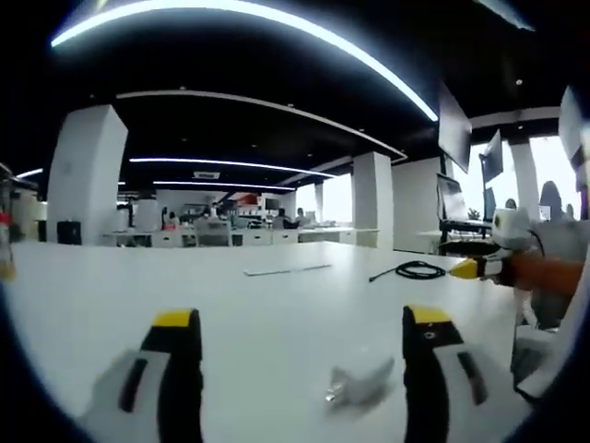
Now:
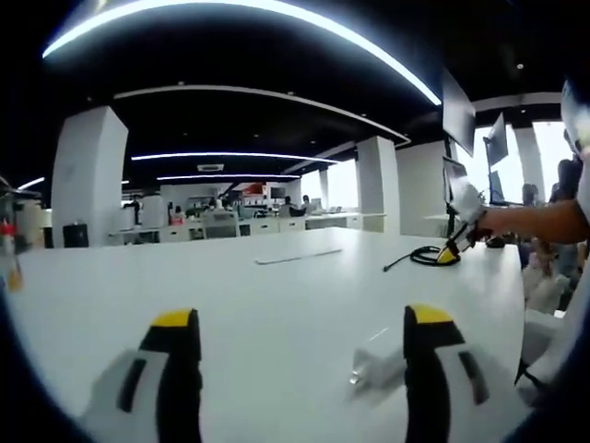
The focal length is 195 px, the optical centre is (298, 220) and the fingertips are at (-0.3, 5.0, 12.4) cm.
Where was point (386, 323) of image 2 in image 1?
[369, 339]
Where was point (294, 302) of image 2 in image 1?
[280, 315]
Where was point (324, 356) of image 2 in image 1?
[303, 371]
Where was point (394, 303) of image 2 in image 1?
[378, 318]
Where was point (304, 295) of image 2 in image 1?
[290, 309]
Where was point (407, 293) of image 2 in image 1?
[394, 306]
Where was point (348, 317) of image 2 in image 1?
[332, 333]
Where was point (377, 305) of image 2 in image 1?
[362, 321]
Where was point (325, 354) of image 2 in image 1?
[305, 369]
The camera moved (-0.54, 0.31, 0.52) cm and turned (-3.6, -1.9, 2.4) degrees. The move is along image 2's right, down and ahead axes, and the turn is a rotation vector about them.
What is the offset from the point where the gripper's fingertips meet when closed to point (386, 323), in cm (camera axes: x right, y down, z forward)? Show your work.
In image 1: (369, 339)
Lens distortion: too large to triangulate
Depth by eye: about 20.9 cm
Right of the camera: about 11.5 cm
Down from the camera: about 13.4 cm
From the fingertips = (right, down, depth) - fingertips = (11.5, 13.4, 20.9) - (-0.3, 5.0, 12.4) = (11.8, 8.4, 8.5) cm
Is that point where the fingertips would close? no
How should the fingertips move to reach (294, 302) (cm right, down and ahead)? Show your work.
In image 1: (280, 315)
Lens distortion: small
Corrected for the turn = (280, 315) rotated by (3.6, 1.9, -2.4) degrees = (291, 301)
Parallax in x = 291 - 294 = -3 px, too small to triangulate
Depth by eye: about 30.0 cm
Right of the camera: about -0.6 cm
Down from the camera: about 13.4 cm
From the fingertips = (right, down, depth) - fingertips = (-0.6, 13.4, 30.0) - (-0.3, 5.0, 12.4) = (-0.3, 8.4, 17.6) cm
Is that point where the fingertips would close? no
